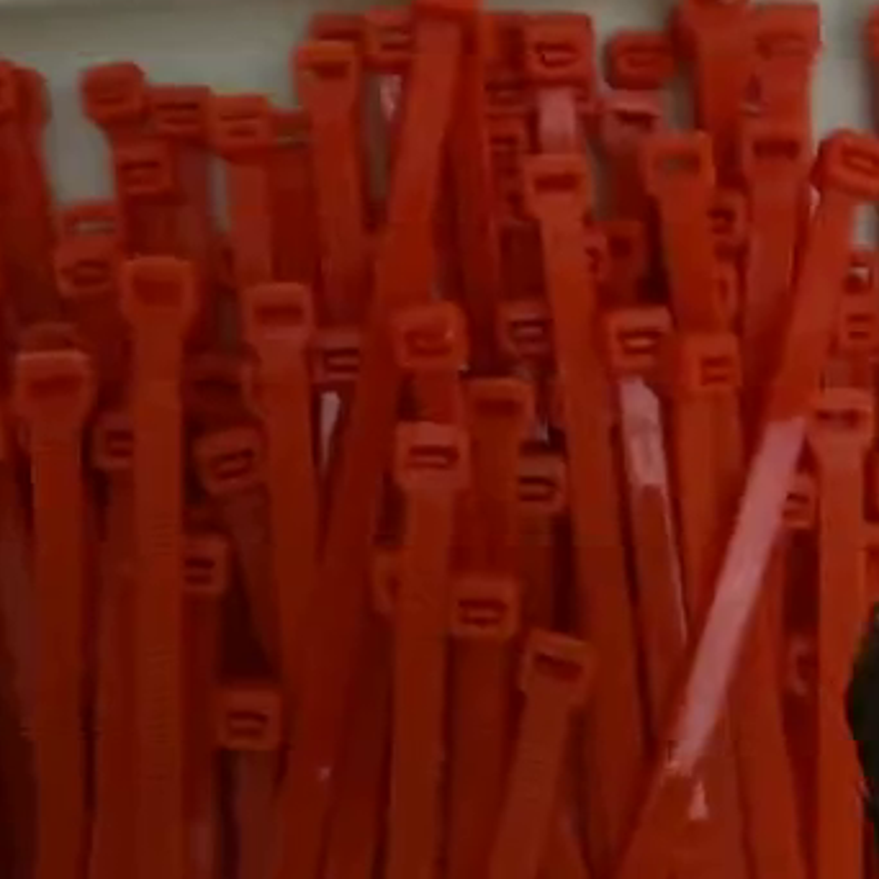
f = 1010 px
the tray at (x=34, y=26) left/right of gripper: Left.
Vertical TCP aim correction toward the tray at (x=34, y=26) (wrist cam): Up.
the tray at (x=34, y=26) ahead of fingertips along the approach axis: 82 mm.
